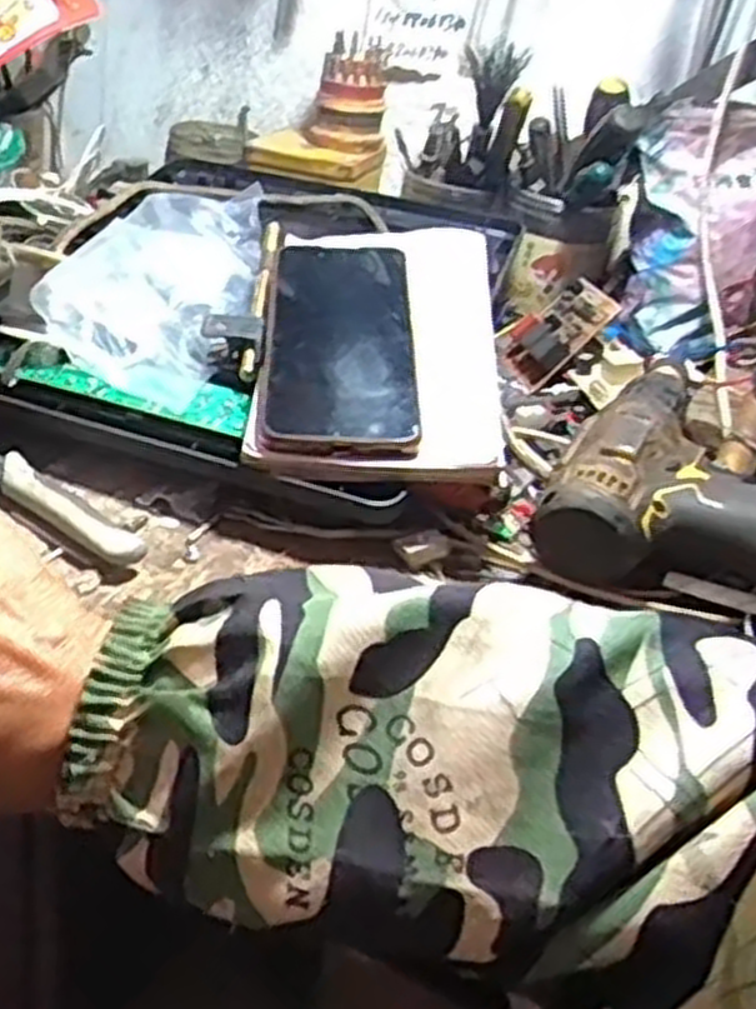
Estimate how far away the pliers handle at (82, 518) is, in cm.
46.7
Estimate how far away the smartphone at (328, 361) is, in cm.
53.5
